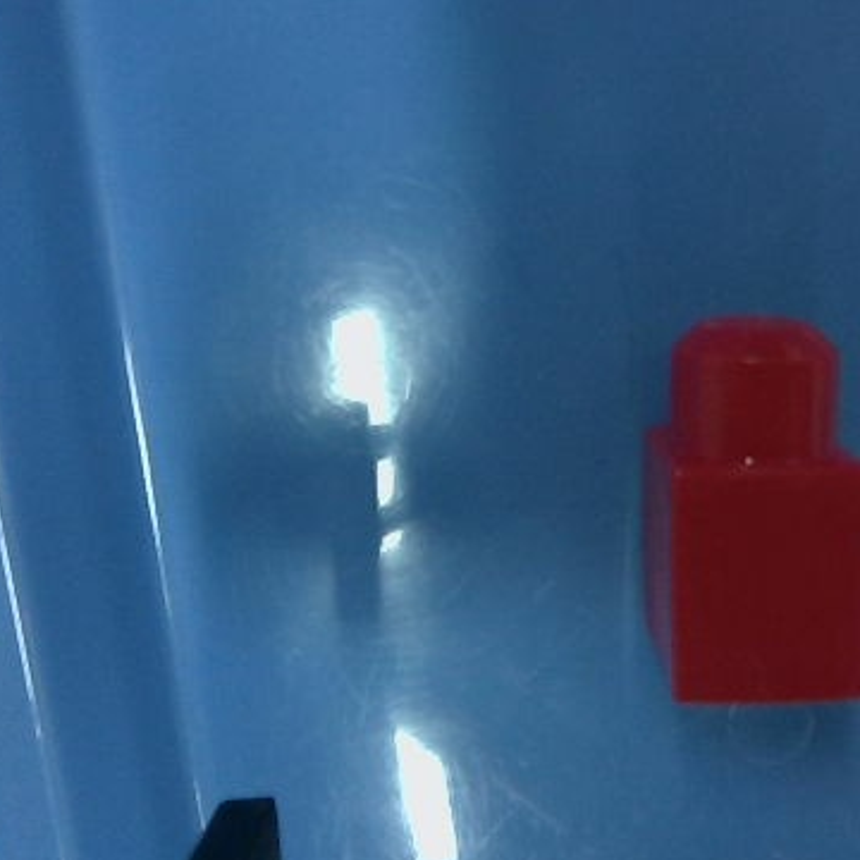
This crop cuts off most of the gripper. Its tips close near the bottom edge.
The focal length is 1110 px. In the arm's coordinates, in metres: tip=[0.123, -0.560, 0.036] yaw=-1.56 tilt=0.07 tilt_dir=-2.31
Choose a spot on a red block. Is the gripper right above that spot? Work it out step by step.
Red block: at (760, 512)
Where the gripper would land: (582, 699)
Error right in the image ≈ 0.024 m
Error up in the image ≈ 0.042 m
Image right, in the arm's axes = (cos(yaw), sin(yaw)) = (cos(-1.56), sin(-1.56)) = (0.011, -1.000)
Image up, in the arm's axes = (-sin(yaw), cos(yaw)) = (1.000, 0.011)
Move = error right * image right + error up * image up = 0.024 * (0.011, -1.000) + 0.042 * (1.000, 0.011) = (0.042, -0.024) m
New position = tip + move = (0.123, -0.560) + (0.042, -0.024) = (0.165, -0.584) m
Distance to move = sqrt(0.042^2 + (-0.024)^2) = 0.048 m
Lined up (within 0.02 m)? 0.048 >= 0.02, so no
